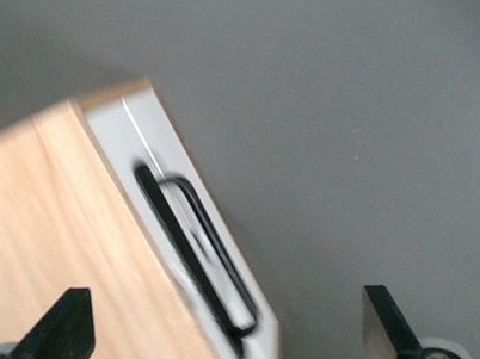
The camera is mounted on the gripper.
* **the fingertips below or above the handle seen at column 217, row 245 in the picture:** below
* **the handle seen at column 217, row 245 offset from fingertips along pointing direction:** 10.4 inches
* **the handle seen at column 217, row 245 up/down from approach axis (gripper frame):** 2.2 inches down
